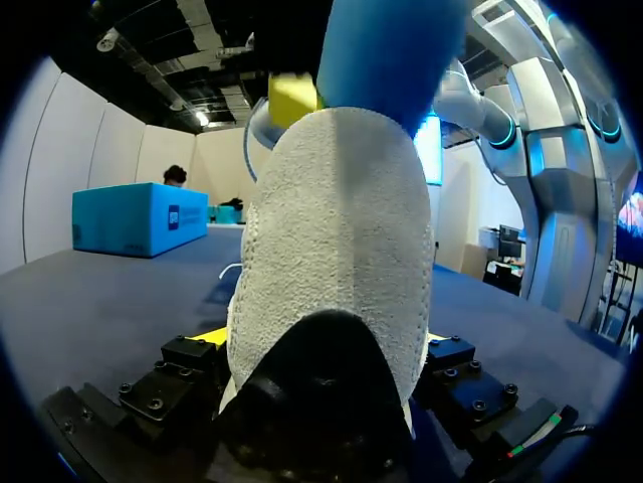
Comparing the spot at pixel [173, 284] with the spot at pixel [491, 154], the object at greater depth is the spot at pixel [491, 154].
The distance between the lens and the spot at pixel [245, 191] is 230 cm.
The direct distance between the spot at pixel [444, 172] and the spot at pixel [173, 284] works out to 307 cm.
